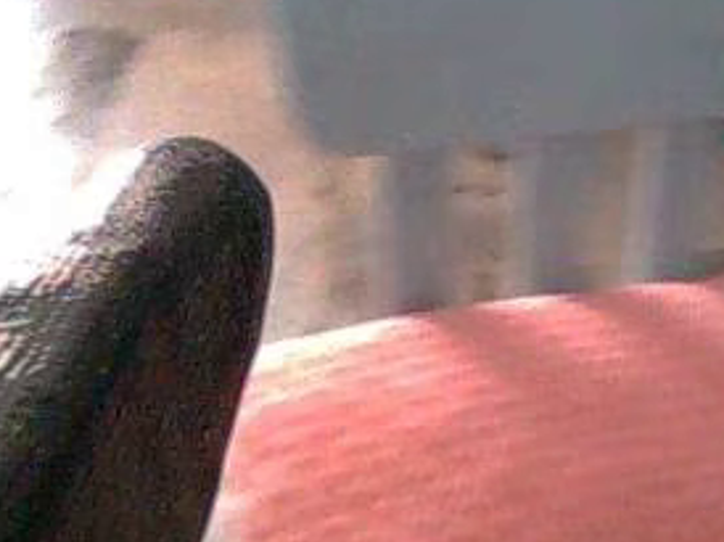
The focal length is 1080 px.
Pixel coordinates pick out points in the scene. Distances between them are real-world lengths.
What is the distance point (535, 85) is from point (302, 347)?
216 mm

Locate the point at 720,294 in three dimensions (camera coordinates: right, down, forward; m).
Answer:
(0.239, 0.017, 0.702)

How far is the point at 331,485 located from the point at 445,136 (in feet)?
0.681

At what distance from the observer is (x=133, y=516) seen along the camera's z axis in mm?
78

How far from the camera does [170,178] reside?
92 millimetres

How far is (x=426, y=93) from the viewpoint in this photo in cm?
62.6

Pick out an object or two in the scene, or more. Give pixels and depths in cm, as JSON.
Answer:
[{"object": "pillow", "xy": [590, 487], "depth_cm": 58.6}]

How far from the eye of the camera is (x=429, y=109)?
0.633 m

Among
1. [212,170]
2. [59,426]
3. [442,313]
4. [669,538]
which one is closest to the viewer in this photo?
[59,426]

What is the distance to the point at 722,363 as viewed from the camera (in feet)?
2.119

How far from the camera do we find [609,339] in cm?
66.1

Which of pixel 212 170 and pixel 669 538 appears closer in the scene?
pixel 212 170

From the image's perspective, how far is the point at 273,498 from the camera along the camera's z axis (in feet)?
2.021

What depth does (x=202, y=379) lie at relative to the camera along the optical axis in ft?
0.291

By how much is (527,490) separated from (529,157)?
0.209m

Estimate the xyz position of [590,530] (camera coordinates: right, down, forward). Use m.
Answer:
(0.121, 0.136, 0.575)

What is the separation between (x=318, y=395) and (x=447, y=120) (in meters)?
0.177

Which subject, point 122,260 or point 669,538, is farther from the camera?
point 669,538
